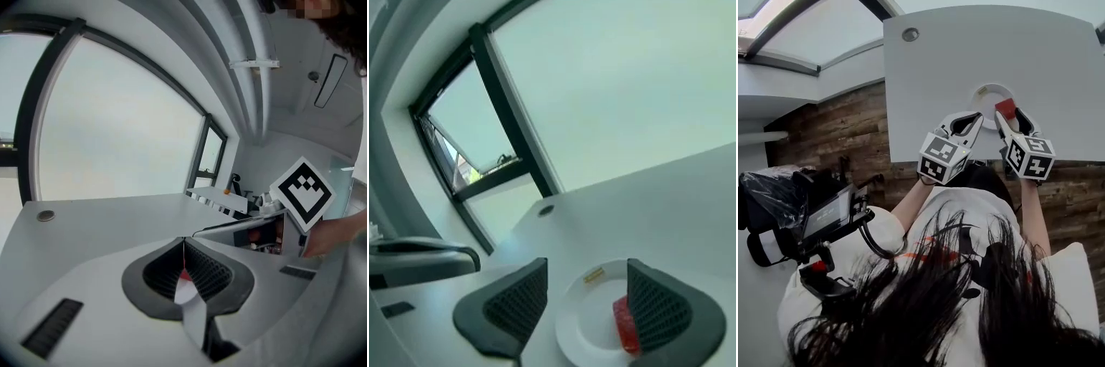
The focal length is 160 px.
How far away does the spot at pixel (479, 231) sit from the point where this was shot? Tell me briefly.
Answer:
Looks like 1.403 meters.
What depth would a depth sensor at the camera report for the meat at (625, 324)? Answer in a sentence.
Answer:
Its depth is about 0.135 meters.
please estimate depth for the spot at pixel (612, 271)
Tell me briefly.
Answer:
About 0.221 meters.
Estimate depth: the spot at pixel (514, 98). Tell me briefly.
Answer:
0.833 meters.
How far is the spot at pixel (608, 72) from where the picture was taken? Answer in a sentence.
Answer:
The depth is 0.662 meters.
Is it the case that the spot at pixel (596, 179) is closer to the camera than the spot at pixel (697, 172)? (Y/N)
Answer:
N
